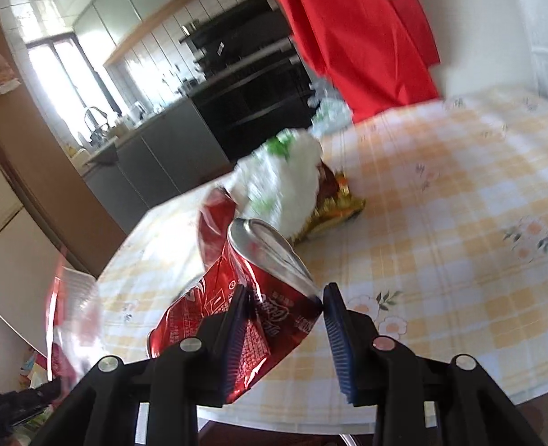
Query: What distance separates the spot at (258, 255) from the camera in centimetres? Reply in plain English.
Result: About 11.9cm from the camera.
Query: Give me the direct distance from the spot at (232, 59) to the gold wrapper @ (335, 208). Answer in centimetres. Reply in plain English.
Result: Just about 215.0cm.
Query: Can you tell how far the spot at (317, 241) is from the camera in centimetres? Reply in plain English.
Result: It's roughly 36.4cm from the lens.
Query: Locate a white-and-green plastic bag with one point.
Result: (285, 174)
